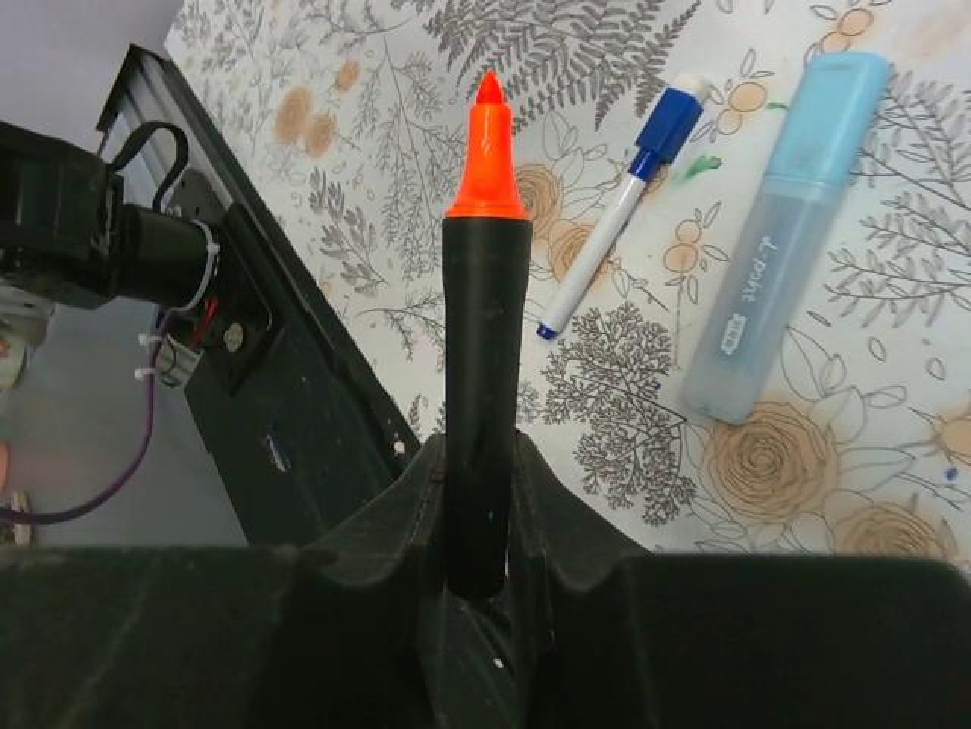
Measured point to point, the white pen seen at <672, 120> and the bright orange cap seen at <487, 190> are 144 millimetres apart.
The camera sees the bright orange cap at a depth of 103 millimetres.
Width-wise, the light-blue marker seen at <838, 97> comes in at 24 millimetres.
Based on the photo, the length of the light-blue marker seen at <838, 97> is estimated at 117 millimetres.
